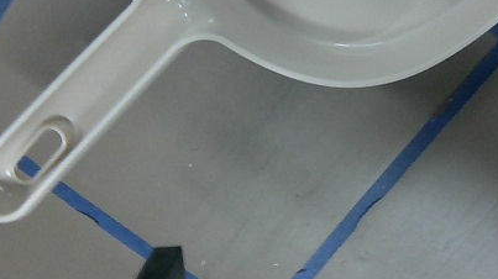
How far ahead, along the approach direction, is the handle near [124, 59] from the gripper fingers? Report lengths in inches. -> 4.4 inches
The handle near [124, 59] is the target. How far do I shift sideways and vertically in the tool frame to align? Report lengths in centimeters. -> left by 10.1 centimeters, up by 3.9 centimeters
